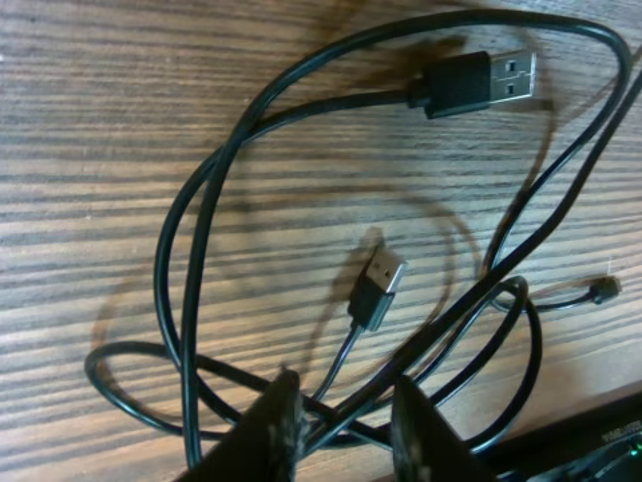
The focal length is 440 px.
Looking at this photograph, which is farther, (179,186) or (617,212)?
(617,212)

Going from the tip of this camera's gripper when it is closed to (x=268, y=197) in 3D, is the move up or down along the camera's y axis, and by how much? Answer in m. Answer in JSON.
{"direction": "up", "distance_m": 0.047}

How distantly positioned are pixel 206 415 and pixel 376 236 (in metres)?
0.098

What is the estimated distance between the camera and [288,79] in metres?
0.107

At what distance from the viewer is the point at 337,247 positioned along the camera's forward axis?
14.7 centimetres

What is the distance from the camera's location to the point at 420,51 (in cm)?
11.7

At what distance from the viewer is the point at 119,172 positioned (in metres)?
0.110

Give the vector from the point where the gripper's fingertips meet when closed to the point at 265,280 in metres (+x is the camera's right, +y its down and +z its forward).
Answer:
(-0.024, -0.021, 0.050)

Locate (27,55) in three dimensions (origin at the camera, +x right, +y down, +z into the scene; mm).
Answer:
(-59, -37, 91)

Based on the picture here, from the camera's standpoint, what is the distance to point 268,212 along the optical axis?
0.130 meters

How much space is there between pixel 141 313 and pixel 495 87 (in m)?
0.124

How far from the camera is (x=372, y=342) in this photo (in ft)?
0.600

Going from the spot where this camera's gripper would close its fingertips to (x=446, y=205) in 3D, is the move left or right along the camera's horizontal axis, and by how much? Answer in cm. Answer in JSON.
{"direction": "right", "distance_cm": 3.9}

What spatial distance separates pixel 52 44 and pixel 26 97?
0.042ft

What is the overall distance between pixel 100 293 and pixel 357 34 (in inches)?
3.94

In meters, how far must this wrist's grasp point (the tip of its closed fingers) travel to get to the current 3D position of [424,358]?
0.115

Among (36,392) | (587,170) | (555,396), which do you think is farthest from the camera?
(555,396)

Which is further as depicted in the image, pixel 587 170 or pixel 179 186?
pixel 587 170

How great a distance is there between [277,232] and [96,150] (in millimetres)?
53

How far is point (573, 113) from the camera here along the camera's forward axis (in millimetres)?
146

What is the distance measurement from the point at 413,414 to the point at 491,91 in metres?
0.090

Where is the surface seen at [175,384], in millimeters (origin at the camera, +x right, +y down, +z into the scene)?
(-52, 52, 159)

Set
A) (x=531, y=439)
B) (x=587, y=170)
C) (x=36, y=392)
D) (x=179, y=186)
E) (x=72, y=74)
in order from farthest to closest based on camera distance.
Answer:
(x=531, y=439) → (x=587, y=170) → (x=36, y=392) → (x=179, y=186) → (x=72, y=74)

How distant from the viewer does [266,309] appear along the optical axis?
0.152m

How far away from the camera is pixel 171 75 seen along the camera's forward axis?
102mm

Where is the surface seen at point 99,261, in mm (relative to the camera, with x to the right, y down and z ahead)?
(-60, 6, 122)

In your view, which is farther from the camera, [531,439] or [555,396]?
[531,439]
